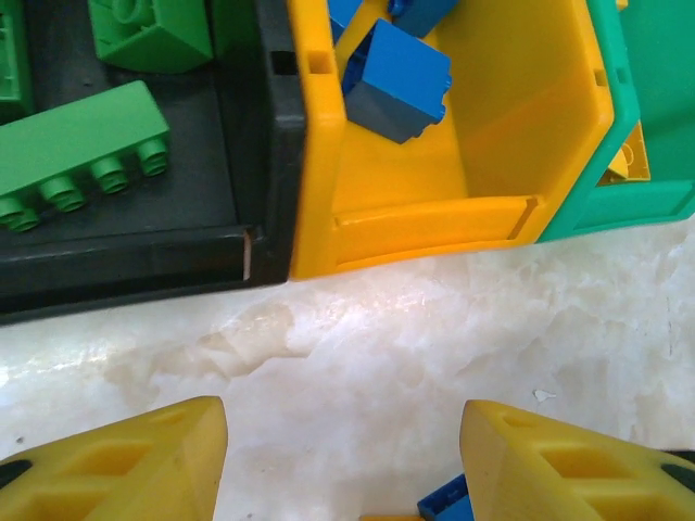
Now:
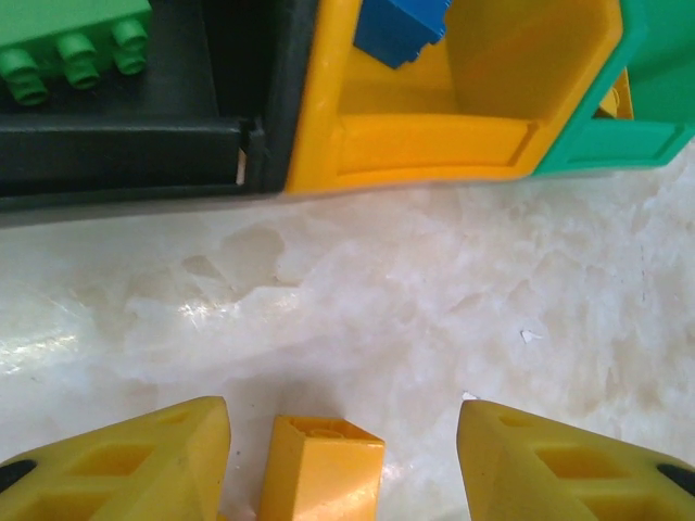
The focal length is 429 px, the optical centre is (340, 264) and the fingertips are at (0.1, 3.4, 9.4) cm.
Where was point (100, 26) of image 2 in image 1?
[126, 149]
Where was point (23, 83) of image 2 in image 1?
[64, 199]
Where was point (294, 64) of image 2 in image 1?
[286, 187]
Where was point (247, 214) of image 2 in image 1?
[260, 293]
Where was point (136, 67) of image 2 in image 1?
[159, 170]
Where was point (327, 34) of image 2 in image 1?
[314, 159]
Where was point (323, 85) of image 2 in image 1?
[314, 198]
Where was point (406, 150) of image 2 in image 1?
[403, 237]
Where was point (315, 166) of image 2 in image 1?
[315, 260]
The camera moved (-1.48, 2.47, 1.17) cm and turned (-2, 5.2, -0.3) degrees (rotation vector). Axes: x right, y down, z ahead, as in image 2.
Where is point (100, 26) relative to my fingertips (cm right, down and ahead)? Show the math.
In image 1: (126, 149)
Lens distortion: small
With the camera's turn undone = (126, 149) rotated by (2, -5.2, 0.3) degrees = (73, 125)
Parallax in y = 125 - 26 = 99 px
Pixels from centre = 125 - 264 = -139 px
Depth = (focal length * move down - pixels from centre * move ahead) / parallax = (429 * 2.47 - (-139) * 1.17) / 99 = (1059.63 - (-162.63)) / 99 = 1222.26 / 99 = 12.3 cm
Right of the camera = (x - centre x) * depth / focal length = (100 - 340) * 12.3 / 429 = -6.9 cm
Down from the camera = (y - centre y) * depth / focal length = (26 - 264) * 12.3 / 429 = -6.8 cm
Offset = (right, down, depth) - fingertips = (-6.9, -6.8, 12.3) - (0.1, 3.4, 9.4) = (-7.0, -10.2, 2.9) cm
Between the fingers? no
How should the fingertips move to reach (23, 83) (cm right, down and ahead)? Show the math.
In image 1: (64, 199)
Lens distortion: small
With the camera's turn undone = (64, 199) rotated by (2, -5.2, 0.3) degrees = (4, 177)
Parallax in y = 177 - 83 = 94 px
Pixels from centre = 177 - 264 = -87 px
Depth = (focal length * move down - pixels from centre * move ahead) / parallax = (429 * 2.47 - (-87) * 1.17) / 94 = (1059.63 - (-101.79)) / 94 = 1161.42 / 94 = 12.4 cm
Right of the camera ~ -9.3 cm
Down from the camera ~ -5.3 cm
Offset = (right, down, depth) - fingertips = (-9.3, -5.3, 12.4) - (0.1, 3.4, 9.4) = (-9.4, -8.7, 3.0) cm
Between the fingers? no
